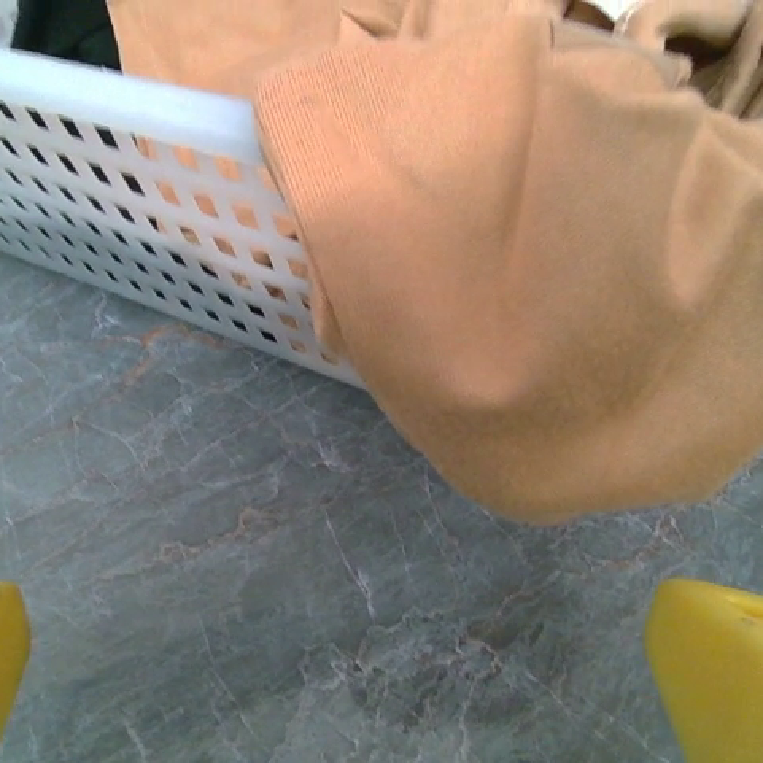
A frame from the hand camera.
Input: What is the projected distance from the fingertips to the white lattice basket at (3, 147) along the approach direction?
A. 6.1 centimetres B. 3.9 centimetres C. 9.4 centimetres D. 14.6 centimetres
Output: C.
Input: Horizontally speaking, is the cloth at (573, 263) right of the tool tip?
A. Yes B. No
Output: A.
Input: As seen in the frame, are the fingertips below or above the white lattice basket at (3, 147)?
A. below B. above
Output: A.
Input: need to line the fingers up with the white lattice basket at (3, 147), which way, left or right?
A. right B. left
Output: B.
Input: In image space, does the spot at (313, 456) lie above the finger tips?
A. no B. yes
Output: B.
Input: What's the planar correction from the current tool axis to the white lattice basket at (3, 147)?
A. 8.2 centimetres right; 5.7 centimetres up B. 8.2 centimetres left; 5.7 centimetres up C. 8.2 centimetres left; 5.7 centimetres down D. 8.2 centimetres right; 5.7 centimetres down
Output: B.
